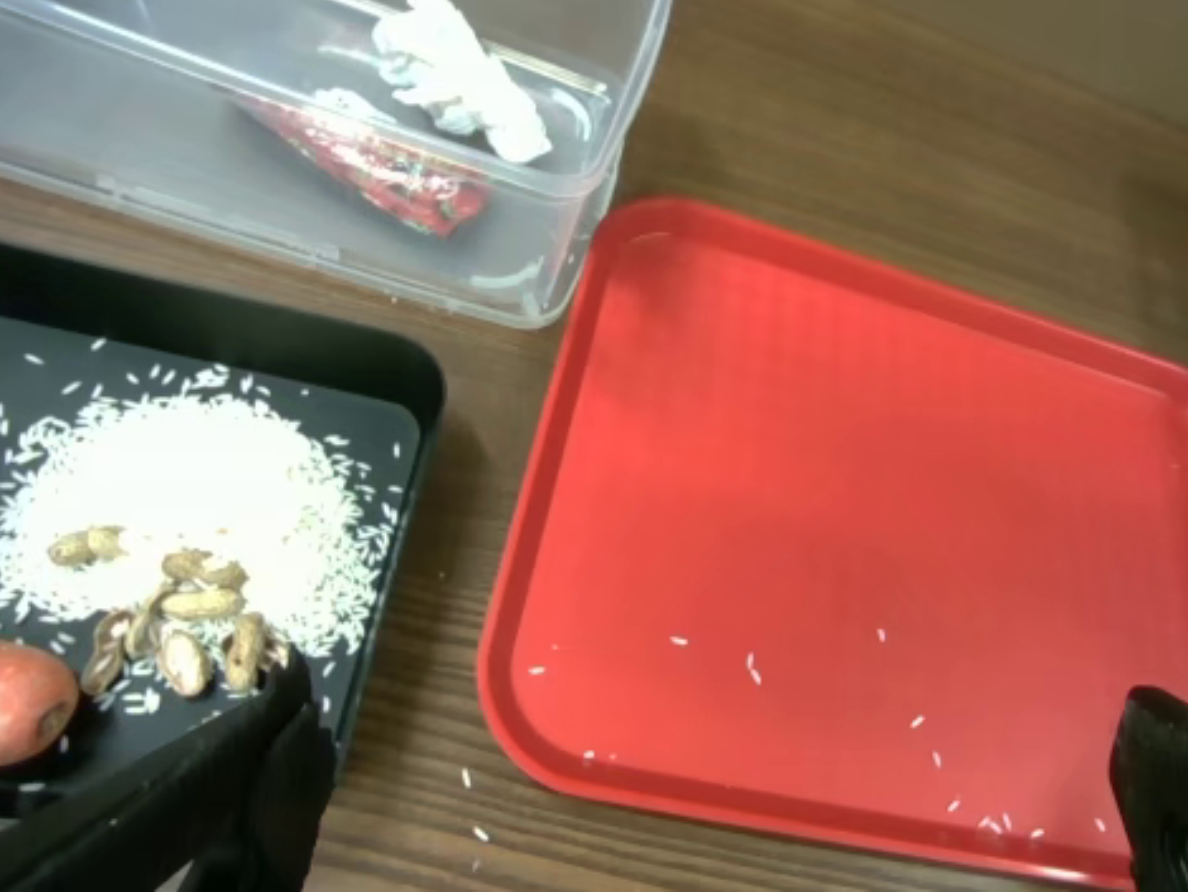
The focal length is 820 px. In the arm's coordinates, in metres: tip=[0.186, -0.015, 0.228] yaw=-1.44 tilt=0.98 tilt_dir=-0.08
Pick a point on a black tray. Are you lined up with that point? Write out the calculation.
Black tray: at (352, 377)
Spot straight below the gripper: (520, 826)
Offset right in the picture ~ -0.091 m
Offset up in the picture ~ 0.169 m
Picture right, in the arm's axes = (cos(yaw), sin(yaw)) = (cos(-1.44), sin(-1.44)) = (0.130, -0.991)
Picture up, in the arm's axes = (-sin(yaw), cos(yaw)) = (0.991, 0.130)
Move = offset right * picture right + offset up * picture up = -0.091 * (0.130, -0.991) + 0.169 * (0.991, 0.130) = (0.156, 0.112) m
Target = tip + move = (0.186, -0.015) + (0.156, 0.112) = (0.342, 0.097) m
Distance to move = sqrt(0.156**2 + 0.112**2) = 0.192 m
Lined up (within 0.02 m)? 0.192 >= 0.02, so no
